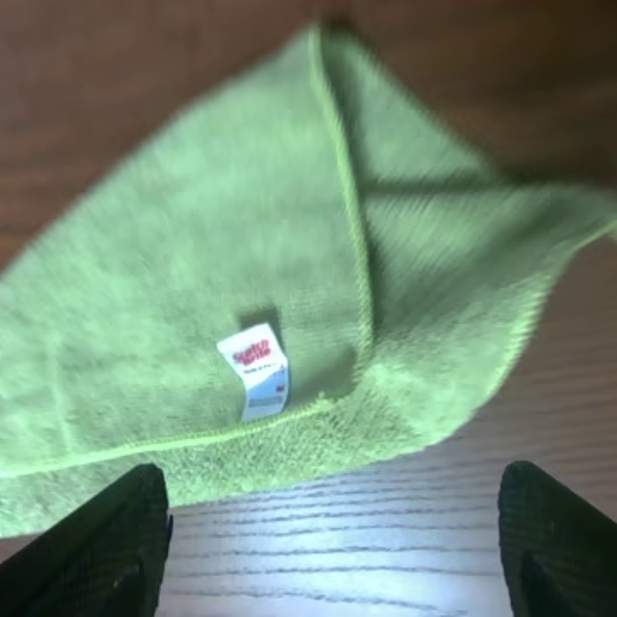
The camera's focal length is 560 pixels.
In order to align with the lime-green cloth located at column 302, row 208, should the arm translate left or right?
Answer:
left
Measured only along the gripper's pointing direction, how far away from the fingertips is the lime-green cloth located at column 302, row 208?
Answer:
I'd say 143 millimeters.
